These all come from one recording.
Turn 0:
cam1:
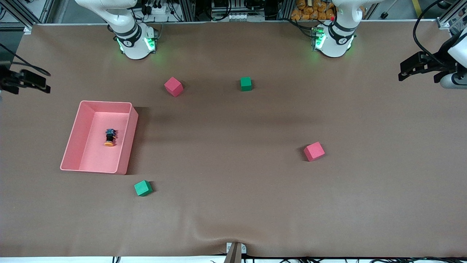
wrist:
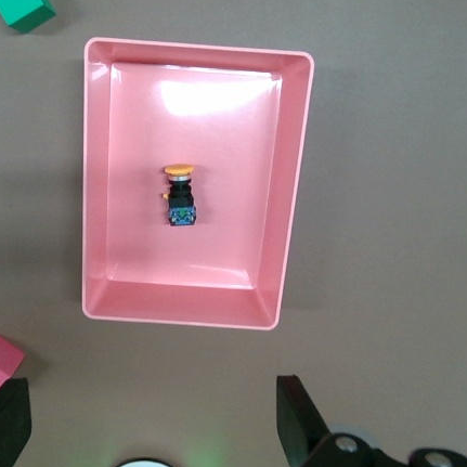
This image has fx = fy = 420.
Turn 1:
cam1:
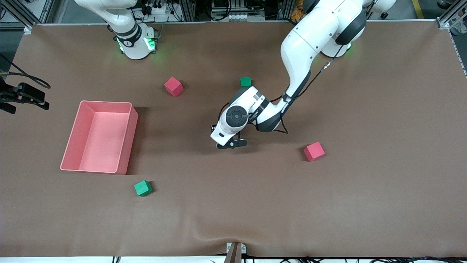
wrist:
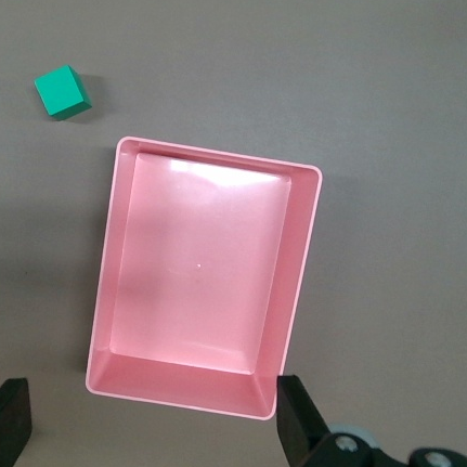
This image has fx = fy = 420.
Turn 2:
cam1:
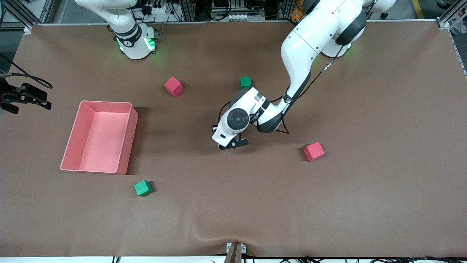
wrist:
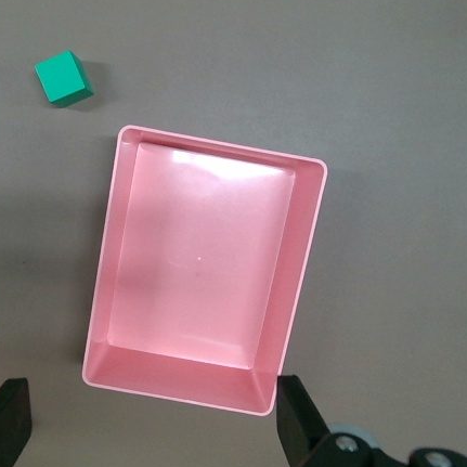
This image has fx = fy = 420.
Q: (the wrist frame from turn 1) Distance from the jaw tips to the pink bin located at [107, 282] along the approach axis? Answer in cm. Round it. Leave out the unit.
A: 38
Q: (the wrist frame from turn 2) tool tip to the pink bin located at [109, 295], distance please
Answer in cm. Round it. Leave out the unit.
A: 42
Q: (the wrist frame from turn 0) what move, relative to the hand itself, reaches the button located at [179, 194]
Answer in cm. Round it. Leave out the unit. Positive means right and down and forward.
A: 1, -6, 39
